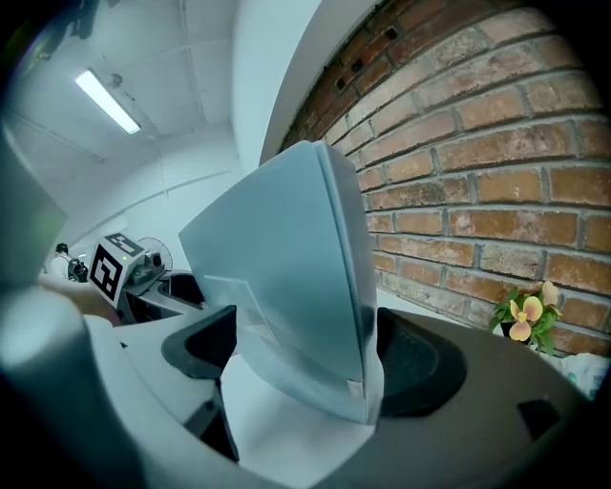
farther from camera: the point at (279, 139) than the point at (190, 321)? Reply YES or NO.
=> YES
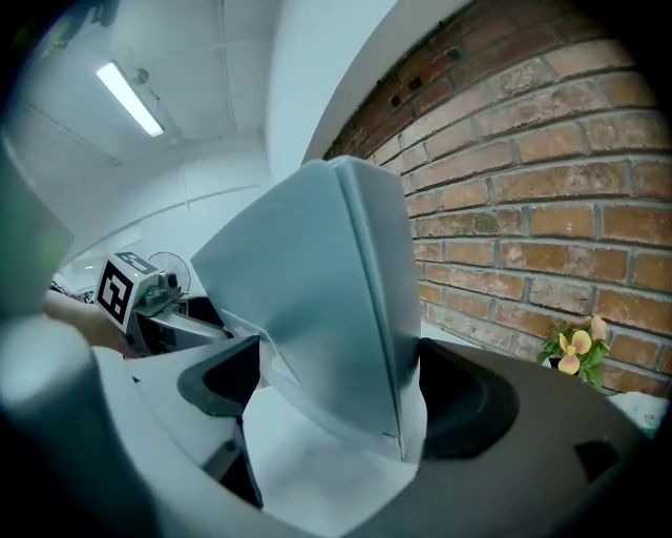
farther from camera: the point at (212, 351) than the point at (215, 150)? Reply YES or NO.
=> NO
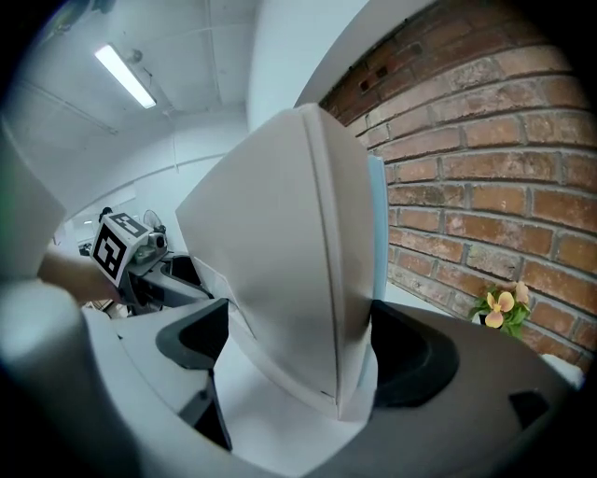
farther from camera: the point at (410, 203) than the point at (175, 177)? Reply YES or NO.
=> NO
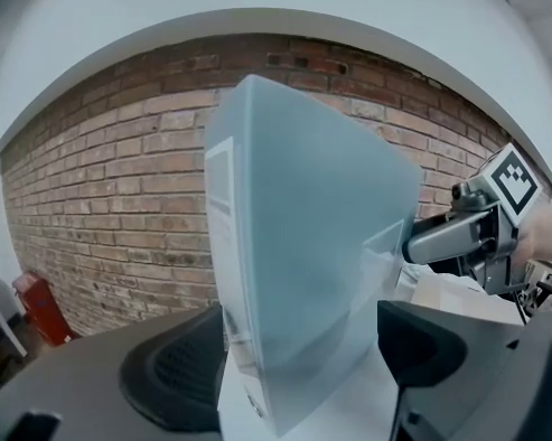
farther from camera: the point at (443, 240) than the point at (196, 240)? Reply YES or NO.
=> NO
